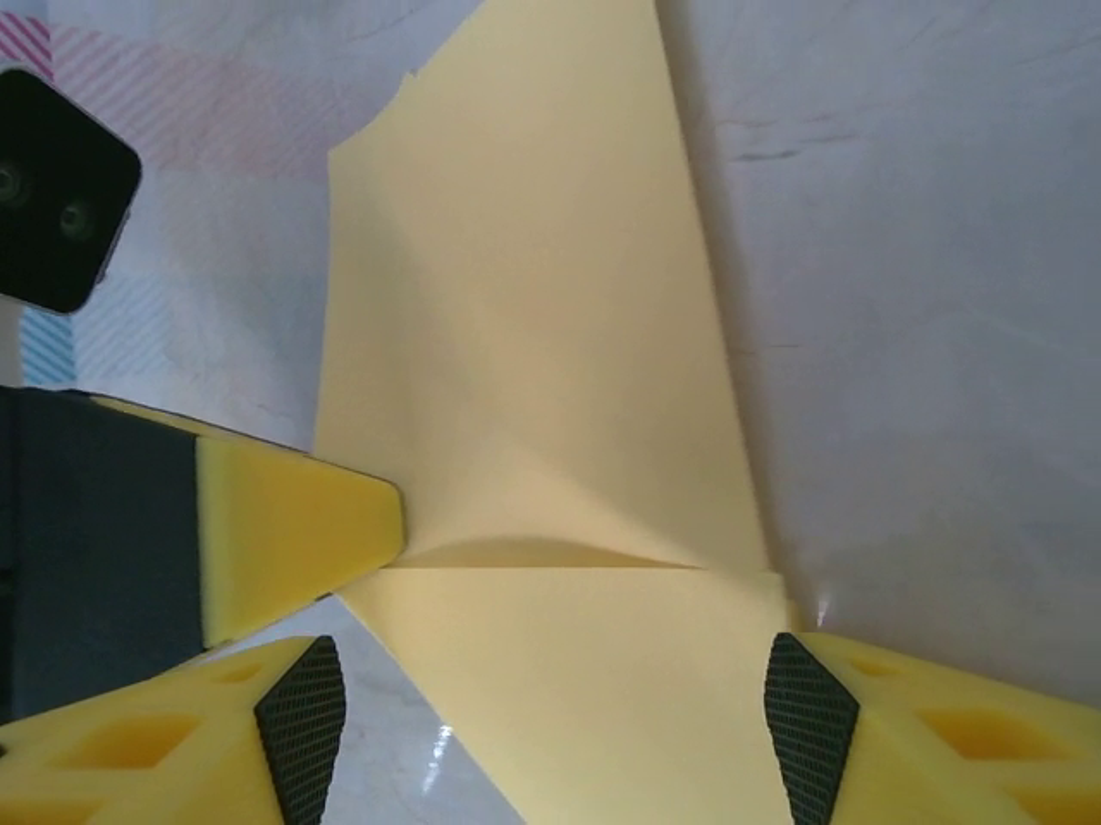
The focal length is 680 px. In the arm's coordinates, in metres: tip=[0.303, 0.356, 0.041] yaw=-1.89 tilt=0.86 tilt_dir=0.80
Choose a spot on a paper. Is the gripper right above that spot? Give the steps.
Paper: at (582, 605)
Where the gripper would land: (660, 617)
Offset right in the picture ≈ -0.016 m
Offset up in the picture ≈ -0.003 m
Picture right, in the arm's axes = (cos(yaw), sin(yaw)) = (cos(-1.89), sin(-1.89)) = (-0.314, -0.949)
Picture up, in the arm's axes = (-sin(yaw), cos(yaw)) = (0.949, -0.314)
Move = offset right * picture right + offset up * picture up = -0.016 * (-0.314, -0.949) + (-0.003) * (0.949, -0.314) = (0.002, 0.016) m
Target = tip + move = (0.303, 0.356) + (0.002, 0.016) = (0.305, 0.372) m
Length of the move = sqrt(0.002^2 + 0.016^2) = 0.016 m
Lined up (within 0.02 m)? 0.016 < 0.02, so yes
